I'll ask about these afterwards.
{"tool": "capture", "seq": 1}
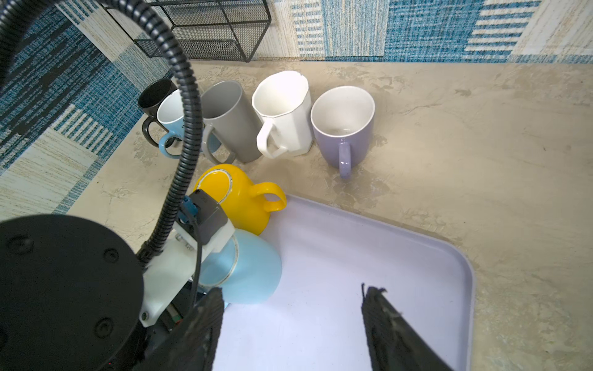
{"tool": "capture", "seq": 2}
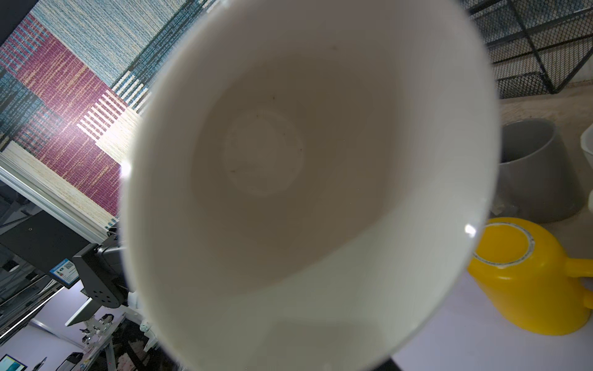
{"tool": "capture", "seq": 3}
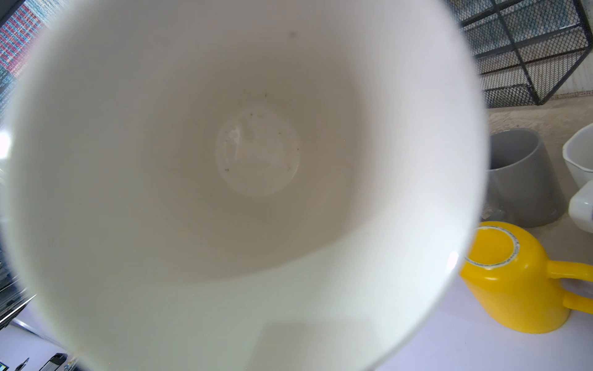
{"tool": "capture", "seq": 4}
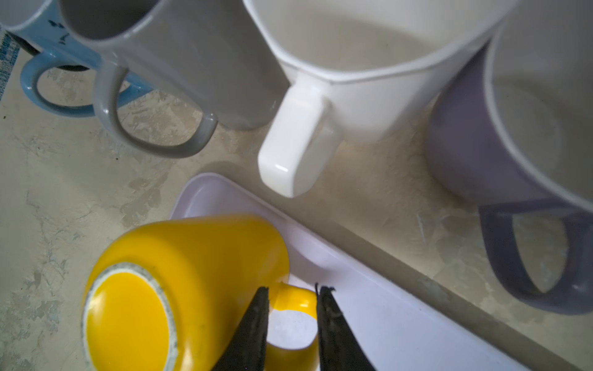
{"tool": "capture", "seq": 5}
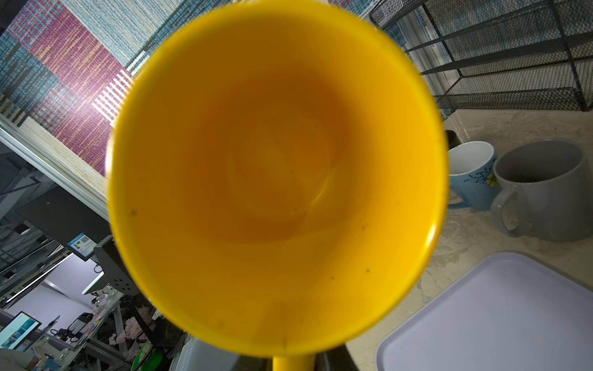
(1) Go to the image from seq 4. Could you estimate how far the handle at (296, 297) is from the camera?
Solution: 0.120 meters
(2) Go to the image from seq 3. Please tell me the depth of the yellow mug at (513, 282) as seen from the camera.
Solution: 0.201 meters
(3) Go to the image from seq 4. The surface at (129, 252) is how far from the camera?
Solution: 0.087 meters
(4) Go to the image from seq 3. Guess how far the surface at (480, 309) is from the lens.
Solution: 0.277 meters
